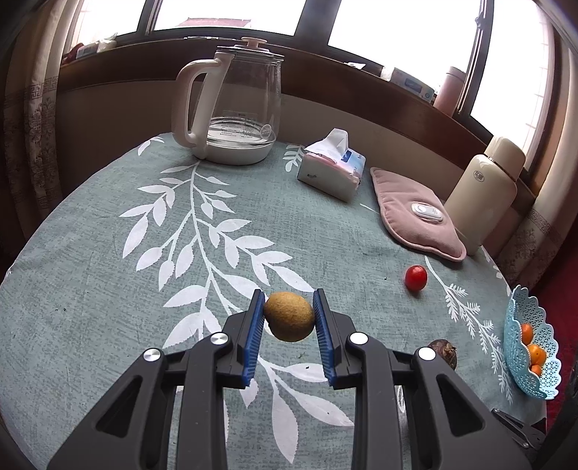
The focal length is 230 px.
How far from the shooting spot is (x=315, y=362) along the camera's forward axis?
0.15m

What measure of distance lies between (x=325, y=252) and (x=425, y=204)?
23.2 centimetres

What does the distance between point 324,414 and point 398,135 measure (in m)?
0.58

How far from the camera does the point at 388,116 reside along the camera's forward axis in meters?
0.46

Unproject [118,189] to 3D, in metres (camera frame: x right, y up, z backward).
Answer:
(-0.203, 0.055, -0.209)

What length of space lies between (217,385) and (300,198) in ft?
0.87

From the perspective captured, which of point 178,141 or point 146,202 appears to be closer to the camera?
point 146,202

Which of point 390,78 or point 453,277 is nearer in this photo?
point 453,277

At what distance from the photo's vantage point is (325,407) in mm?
123

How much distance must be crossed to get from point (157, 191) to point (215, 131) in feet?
0.47

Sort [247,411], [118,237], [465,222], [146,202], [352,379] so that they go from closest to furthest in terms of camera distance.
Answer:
[352,379], [247,411], [118,237], [146,202], [465,222]

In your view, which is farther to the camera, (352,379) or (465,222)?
(465,222)

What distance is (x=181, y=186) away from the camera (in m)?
0.25

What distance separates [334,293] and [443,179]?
22.46 inches

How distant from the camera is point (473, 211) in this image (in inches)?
12.64

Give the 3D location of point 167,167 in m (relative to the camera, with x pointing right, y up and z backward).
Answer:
(-0.170, 0.095, -0.276)

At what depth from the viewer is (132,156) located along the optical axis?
0.26 metres

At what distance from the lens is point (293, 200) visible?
0.29 m

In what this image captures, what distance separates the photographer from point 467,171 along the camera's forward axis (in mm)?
329

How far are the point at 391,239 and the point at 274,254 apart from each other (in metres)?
0.17

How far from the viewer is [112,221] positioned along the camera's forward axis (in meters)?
0.18

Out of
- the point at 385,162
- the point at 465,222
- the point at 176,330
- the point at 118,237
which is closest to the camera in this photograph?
the point at 176,330

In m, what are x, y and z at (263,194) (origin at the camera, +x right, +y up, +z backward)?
(-0.033, 0.052, -0.287)
